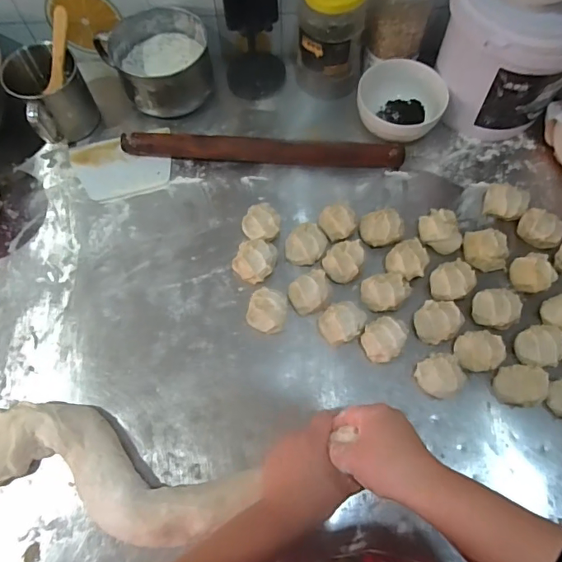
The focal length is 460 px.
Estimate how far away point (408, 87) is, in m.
0.679
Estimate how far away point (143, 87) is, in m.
0.700
